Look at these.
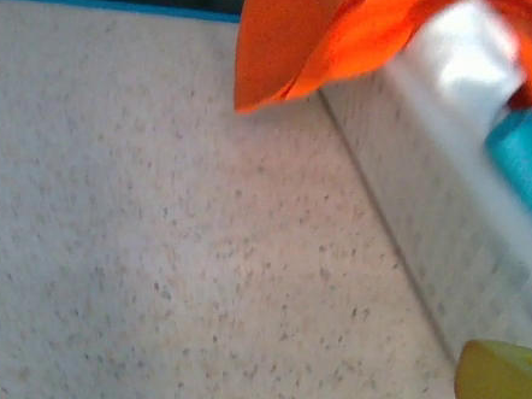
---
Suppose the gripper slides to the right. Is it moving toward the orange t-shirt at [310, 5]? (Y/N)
Y
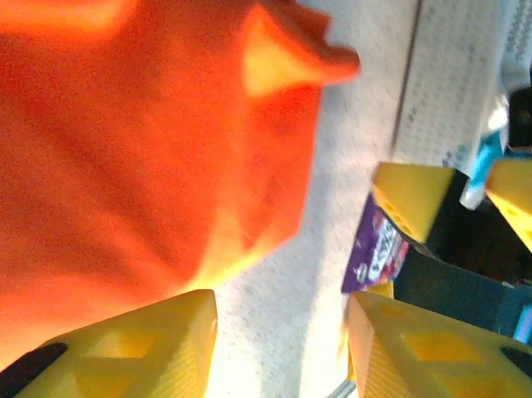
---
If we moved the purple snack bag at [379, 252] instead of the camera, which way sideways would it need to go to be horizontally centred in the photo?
left
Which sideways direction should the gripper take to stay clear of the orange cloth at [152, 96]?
right
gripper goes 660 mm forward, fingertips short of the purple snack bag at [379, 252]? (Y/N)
N
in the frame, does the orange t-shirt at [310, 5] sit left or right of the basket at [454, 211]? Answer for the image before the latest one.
left
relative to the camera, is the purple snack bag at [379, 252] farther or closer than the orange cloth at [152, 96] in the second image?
farther
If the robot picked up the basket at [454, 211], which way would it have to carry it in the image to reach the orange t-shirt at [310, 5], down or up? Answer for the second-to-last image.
up
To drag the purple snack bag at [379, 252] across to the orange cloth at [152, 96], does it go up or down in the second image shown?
up
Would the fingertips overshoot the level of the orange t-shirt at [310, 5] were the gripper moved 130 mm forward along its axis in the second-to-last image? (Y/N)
N
